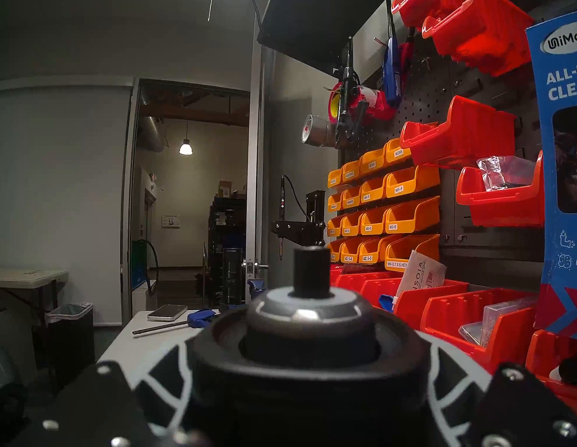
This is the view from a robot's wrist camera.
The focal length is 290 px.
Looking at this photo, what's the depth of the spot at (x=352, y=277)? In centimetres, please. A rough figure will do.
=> It's roughly 56 cm from the lens.
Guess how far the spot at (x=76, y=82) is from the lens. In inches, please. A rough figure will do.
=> 83 in from the camera.
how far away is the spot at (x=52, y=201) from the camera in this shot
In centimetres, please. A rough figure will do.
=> Its depth is about 206 cm.
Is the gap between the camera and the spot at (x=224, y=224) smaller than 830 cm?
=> yes
